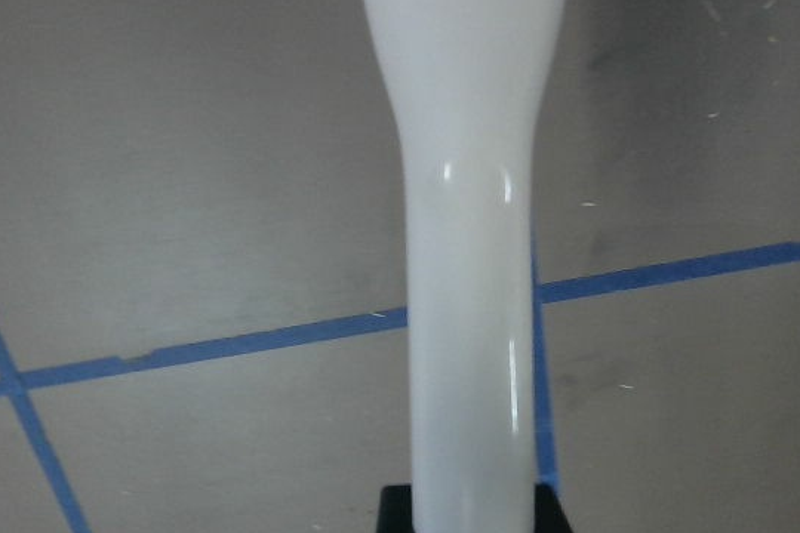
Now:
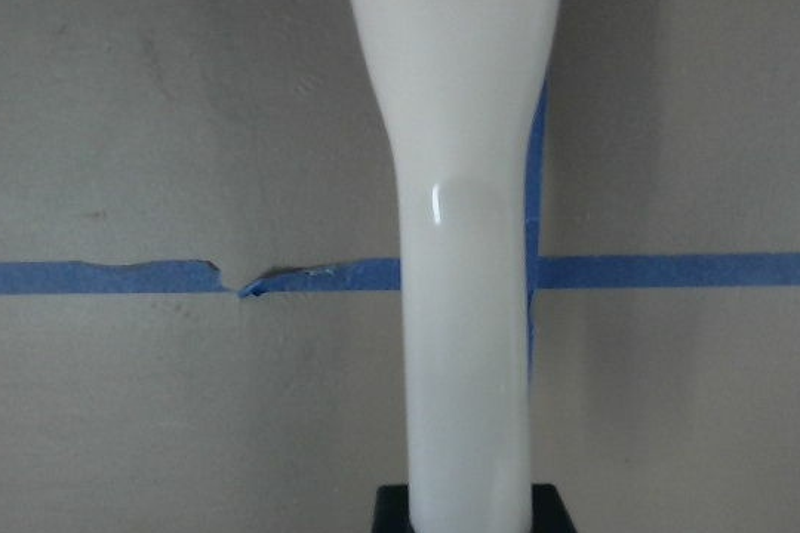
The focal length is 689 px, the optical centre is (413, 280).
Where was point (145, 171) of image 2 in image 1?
out of view
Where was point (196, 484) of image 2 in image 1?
out of view
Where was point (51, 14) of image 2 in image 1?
out of view
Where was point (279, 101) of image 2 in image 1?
out of view
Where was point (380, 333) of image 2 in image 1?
out of view
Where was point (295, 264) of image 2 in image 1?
out of view
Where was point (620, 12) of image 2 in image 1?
out of view
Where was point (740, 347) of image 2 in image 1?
out of view
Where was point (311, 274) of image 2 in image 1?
out of view
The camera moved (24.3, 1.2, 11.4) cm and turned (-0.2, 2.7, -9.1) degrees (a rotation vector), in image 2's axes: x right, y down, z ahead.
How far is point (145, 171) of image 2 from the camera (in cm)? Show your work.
Match in image 1: out of view, so can't triangulate
Depth by eye ≈ 18.0 cm
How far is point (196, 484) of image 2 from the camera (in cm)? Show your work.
Match in image 1: out of view, so can't triangulate
Depth by eye ≈ 22.2 cm
